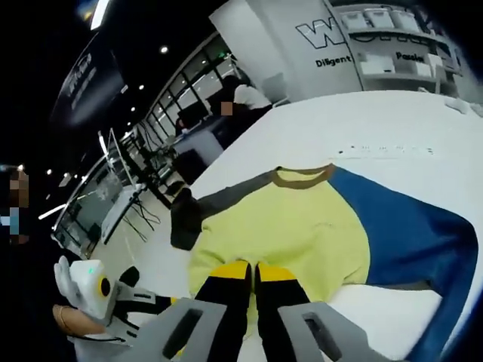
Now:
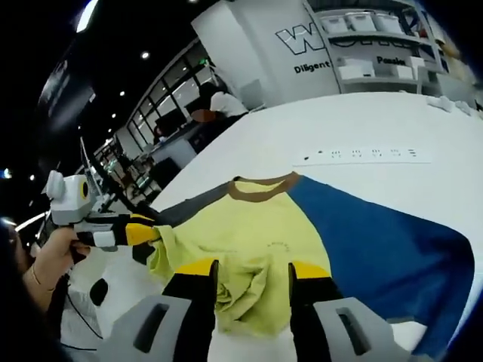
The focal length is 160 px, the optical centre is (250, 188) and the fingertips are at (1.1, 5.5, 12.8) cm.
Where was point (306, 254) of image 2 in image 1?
[348, 232]
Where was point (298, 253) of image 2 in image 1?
[341, 231]
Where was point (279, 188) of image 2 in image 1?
[321, 177]
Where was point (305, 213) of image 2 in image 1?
[344, 198]
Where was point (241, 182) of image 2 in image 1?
[284, 172]
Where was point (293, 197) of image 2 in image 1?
[334, 185]
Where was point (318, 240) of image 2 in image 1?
[357, 221]
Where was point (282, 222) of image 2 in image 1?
[326, 206]
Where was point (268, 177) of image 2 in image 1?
[309, 168]
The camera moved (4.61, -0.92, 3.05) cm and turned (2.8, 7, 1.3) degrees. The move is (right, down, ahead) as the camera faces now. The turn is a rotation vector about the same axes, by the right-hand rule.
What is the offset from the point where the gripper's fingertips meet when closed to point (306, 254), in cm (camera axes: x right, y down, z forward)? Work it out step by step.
In image 1: (348, 232)
Lens distortion: too large to triangulate
Depth ≈ 15.7 cm
Right of the camera ≈ 6.1 cm
Down from the camera ≈ 7.2 cm
From the fingertips = (right, down, depth) - fingertips = (6.1, 7.2, 15.7) - (1.1, 5.5, 12.8) = (5.0, 1.7, 2.9) cm
Would closing now pinch that exact spot? no
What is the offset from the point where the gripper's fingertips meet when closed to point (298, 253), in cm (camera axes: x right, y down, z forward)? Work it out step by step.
In image 1: (341, 231)
Lens distortion: too large to triangulate
Depth ≈ 16.2 cm
Right of the camera ≈ 5.3 cm
Down from the camera ≈ 7.2 cm
From the fingertips = (right, down, depth) - fingertips = (5.3, 7.2, 16.2) - (1.1, 5.5, 12.8) = (4.2, 1.7, 3.4) cm
Would closing now pinch that exact spot? no
